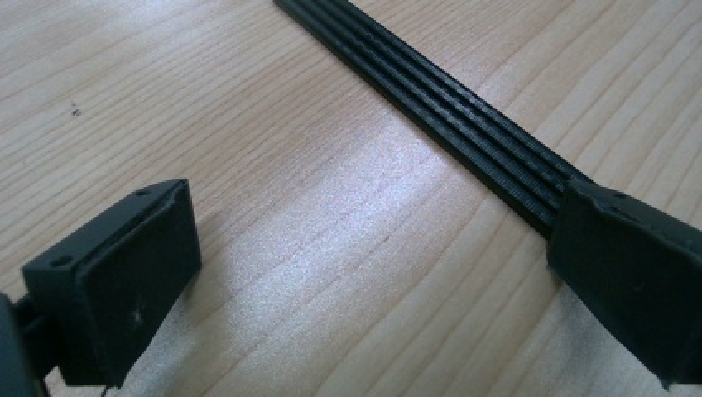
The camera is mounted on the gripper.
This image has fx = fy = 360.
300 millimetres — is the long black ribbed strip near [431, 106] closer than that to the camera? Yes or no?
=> yes
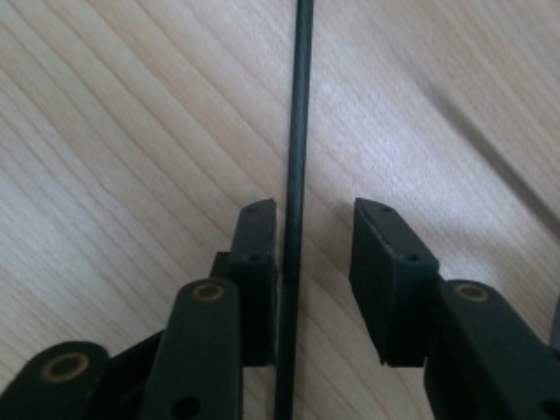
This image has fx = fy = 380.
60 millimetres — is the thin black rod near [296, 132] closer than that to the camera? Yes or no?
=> no
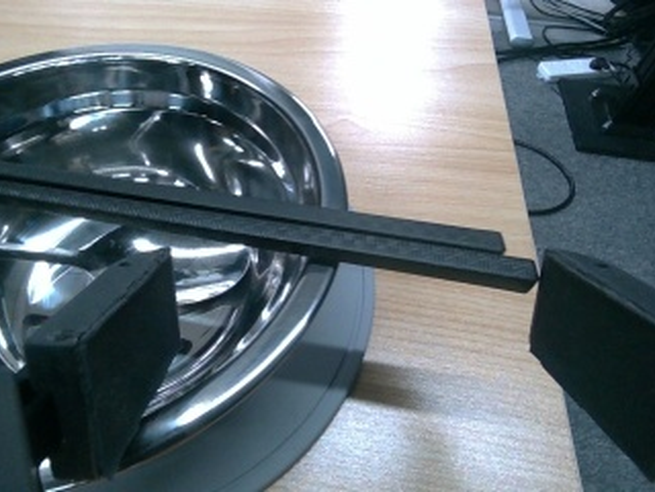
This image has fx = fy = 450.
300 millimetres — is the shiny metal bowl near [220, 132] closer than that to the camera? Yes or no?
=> yes
